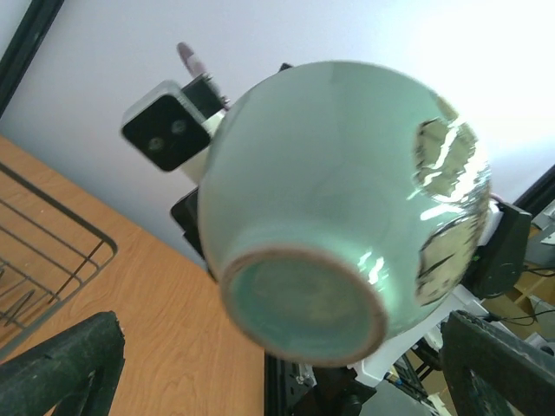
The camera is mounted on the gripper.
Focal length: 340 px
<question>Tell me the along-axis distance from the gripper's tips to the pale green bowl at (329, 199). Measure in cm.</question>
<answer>2.0 cm</answer>
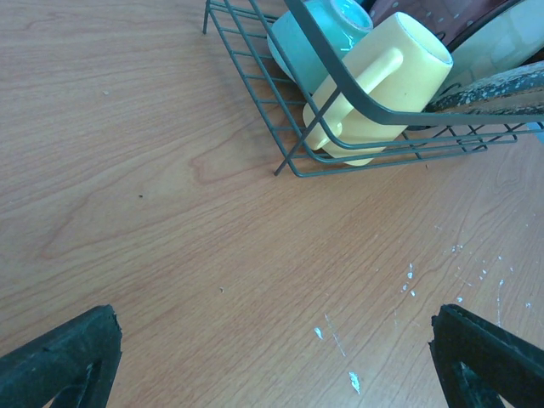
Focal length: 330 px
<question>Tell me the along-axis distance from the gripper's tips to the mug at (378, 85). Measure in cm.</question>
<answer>18.3 cm</answer>
